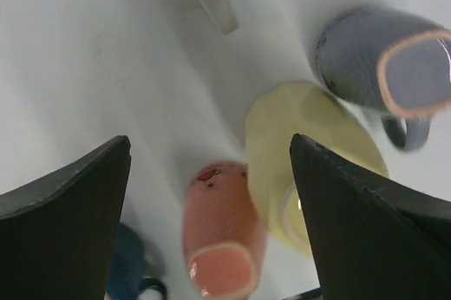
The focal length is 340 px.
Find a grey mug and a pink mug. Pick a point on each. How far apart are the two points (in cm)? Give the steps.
Grey mug: pixel (388, 61), depth ≈ 16.2 cm
Pink mug: pixel (224, 232), depth ≈ 20.7 cm
Difference across the image ≈ 12.6 cm
Depth difference = 20.7 - 16.2 = 4.5 cm
Distance = √(difference across the image² + depth difference²) = √(12.6² + 4.5²) = 13.4 cm
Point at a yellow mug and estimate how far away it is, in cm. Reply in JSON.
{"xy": [297, 107], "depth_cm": 21.3}
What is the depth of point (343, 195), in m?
0.089
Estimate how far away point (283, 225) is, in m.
0.165
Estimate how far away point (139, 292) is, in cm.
28.1
